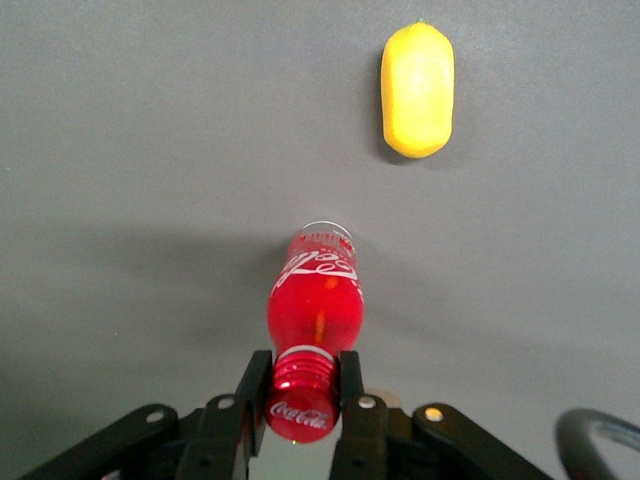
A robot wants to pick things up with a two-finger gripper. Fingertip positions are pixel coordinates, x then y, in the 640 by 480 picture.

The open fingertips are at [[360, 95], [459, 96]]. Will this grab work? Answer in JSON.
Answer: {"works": true}

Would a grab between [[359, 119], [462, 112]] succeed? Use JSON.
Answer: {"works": true}

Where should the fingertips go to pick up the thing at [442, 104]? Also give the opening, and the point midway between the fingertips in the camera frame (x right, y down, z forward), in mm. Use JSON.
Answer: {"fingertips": [[363, 96], [456, 91]], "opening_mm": 64, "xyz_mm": [59, -101, 264]}

